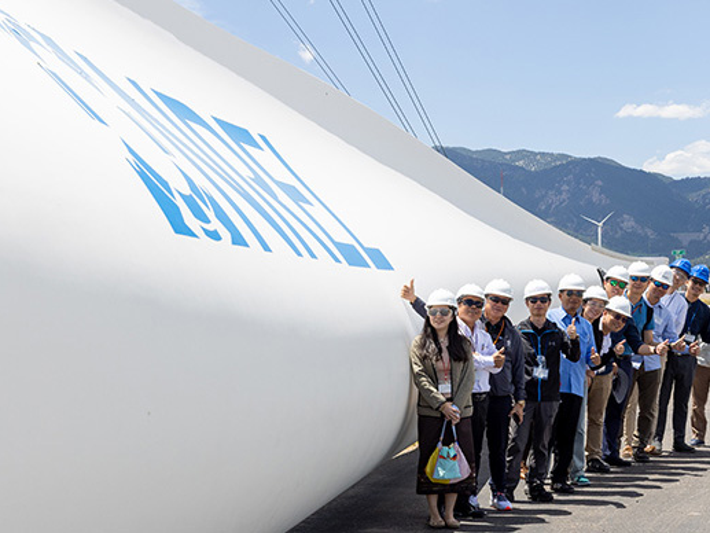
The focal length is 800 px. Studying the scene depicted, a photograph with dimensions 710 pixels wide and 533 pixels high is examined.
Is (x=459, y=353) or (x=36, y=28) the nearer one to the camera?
(x=36, y=28)

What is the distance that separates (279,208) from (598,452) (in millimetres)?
5175

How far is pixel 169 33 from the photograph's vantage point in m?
5.73

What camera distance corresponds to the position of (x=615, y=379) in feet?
27.8

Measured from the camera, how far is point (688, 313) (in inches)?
375

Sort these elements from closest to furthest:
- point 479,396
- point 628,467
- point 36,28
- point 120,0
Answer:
point 36,28
point 120,0
point 479,396
point 628,467

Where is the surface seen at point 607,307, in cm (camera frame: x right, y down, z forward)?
(258, 41, 809)

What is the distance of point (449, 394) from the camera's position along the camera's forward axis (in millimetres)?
6099

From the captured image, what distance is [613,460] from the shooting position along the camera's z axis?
866cm

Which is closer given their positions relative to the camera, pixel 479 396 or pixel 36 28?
pixel 36 28

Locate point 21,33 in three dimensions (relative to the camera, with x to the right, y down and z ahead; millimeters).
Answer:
(-1545, -1079, 3766)

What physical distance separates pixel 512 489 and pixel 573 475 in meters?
1.09

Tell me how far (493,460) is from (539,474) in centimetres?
69

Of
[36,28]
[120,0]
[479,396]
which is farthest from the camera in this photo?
[479,396]

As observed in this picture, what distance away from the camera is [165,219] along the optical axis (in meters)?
3.48

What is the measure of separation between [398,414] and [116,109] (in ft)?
9.96

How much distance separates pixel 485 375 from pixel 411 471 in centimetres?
231

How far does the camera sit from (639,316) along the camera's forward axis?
874cm

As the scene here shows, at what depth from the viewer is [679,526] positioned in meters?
6.32

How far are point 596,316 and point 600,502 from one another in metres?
1.83

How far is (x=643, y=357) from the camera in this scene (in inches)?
350

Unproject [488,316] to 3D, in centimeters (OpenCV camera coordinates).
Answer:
(114, 43, 680)
